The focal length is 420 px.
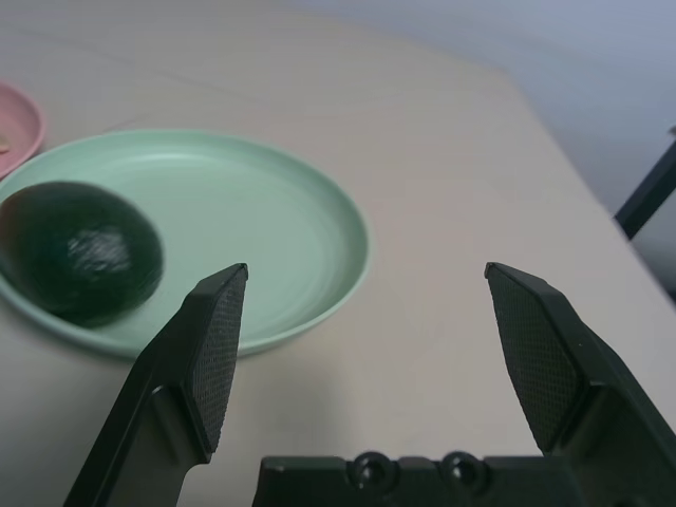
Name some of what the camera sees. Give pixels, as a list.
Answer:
- mint plate (264, 221)
- avocado (79, 247)

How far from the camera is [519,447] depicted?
7.31 inches

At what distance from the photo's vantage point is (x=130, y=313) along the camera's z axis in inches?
7.44

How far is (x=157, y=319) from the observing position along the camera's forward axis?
191 millimetres

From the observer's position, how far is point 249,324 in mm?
202

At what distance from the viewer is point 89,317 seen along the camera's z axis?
0.16m

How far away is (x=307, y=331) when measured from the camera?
0.668 ft
